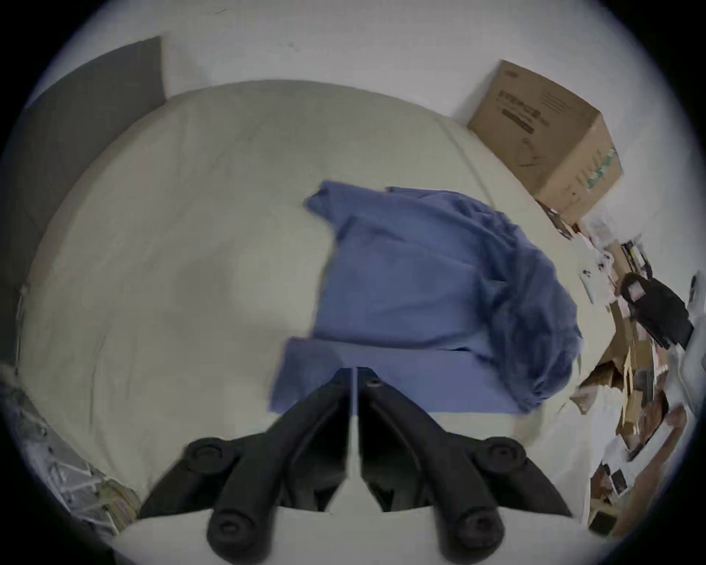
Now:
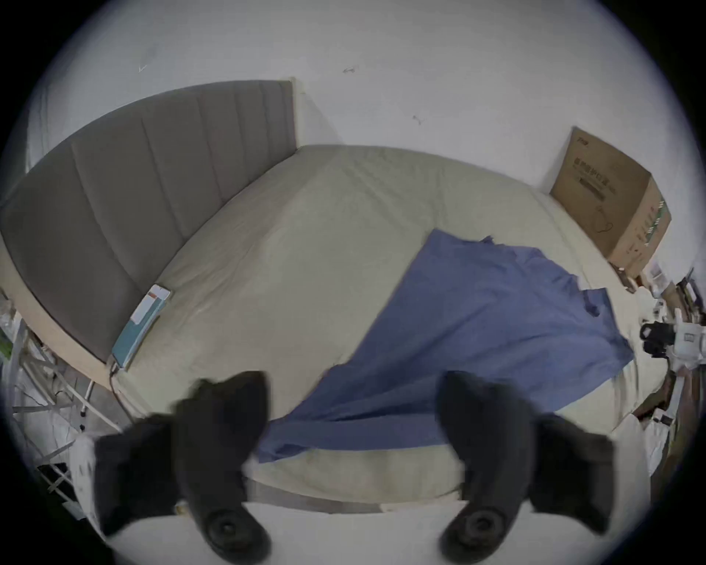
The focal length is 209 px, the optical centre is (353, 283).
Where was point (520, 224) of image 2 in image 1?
[391, 134]
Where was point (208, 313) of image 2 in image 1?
out of view
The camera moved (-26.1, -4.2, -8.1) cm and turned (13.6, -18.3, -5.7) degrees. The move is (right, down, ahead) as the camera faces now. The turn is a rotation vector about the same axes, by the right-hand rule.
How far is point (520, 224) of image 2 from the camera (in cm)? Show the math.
In image 1: (391, 134)
Lens distortion: too large to triangulate
Depth ~ 47.8 cm
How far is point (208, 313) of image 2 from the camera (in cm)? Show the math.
In image 1: out of view, so can't triangulate
Depth ~ 26.8 cm
